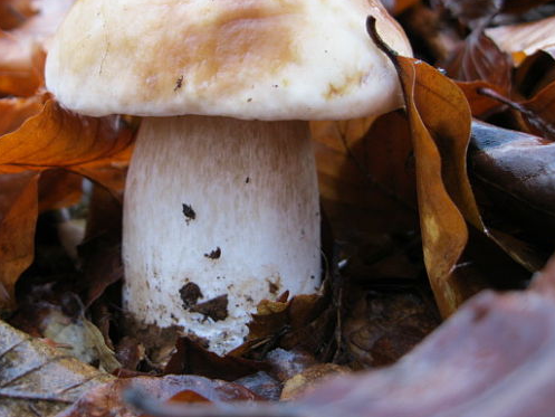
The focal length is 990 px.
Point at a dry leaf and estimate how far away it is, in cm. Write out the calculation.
Location: (440, 174)
Endpoints: (424, 63), (456, 309)
Size in pixels = √((456 - 424)² + (309 - 63)²) = 248 px
Physical size ≈ 5.6 cm
Distance = focal length · physical size / size in pixels = 990 · 5.6 / 248 = 22.4 cm
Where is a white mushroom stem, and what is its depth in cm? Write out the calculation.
Location: (219, 221)
Endpoints: (181, 324), (257, 121)
Size in pixels = √((257 - 181)² + (324 - 121)²) = 217 px
Physical size ≈ 5.8 cm
Distance = focal length · physical size / size in pixels = 990 · 5.8 / 217 = 26.5 cm
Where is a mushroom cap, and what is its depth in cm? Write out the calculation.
Location: (227, 43)
Endpoints: (53, 43), (408, 43)
Size in pixels = 408 - 53 = 355 px
Physical size ≈ 8.1 cm
Distance = focal length · physical size / size in pixels = 990 · 8.1 / 355 = 22.6 cm
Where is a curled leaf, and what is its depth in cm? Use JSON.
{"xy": [8, 252], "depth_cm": 27.9}
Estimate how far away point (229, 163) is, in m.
0.26
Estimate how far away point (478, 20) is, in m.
0.34
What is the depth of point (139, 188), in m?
0.27
